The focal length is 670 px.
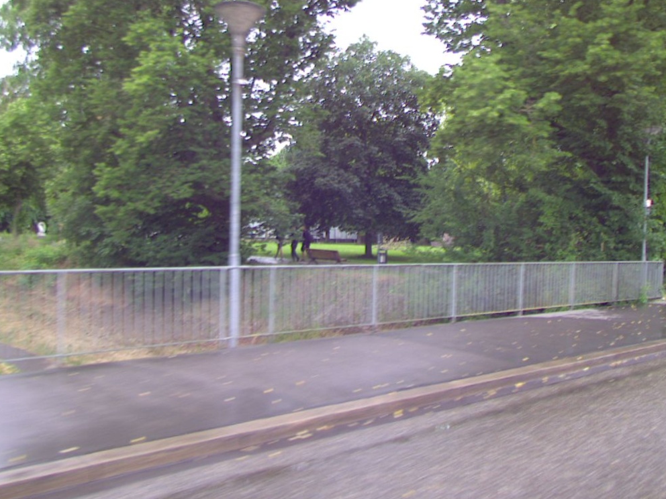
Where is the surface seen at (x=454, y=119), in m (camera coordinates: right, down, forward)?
(2.79, -2.90, 15.37)

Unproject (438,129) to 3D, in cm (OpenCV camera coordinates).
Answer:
(241, -267, 1538)

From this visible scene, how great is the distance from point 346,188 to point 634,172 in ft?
58.1

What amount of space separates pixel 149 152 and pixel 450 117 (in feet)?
38.9

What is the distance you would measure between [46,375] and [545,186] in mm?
17923

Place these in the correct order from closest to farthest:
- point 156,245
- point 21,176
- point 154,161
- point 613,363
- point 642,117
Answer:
point 613,363 → point 642,117 → point 154,161 → point 156,245 → point 21,176

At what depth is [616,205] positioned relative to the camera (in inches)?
715

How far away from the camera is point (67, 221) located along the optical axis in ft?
89.4

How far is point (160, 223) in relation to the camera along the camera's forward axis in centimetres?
2849

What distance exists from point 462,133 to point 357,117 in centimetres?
2235

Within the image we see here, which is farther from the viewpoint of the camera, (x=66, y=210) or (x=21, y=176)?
(x=21, y=176)

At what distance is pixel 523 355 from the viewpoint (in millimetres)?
8431

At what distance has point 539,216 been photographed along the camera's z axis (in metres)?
18.5

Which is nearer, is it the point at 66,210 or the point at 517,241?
the point at 517,241

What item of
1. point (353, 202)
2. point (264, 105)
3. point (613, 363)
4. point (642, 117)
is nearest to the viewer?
point (613, 363)

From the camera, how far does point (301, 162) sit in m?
36.0

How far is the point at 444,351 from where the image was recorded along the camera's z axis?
8.47m

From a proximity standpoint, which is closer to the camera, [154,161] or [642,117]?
[642,117]

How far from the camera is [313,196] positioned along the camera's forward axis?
36186 mm

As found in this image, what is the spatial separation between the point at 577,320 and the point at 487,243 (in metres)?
7.40

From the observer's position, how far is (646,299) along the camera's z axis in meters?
16.7

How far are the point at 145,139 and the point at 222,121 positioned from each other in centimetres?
369

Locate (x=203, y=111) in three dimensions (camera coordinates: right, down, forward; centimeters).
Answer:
(-473, -488, 2416)
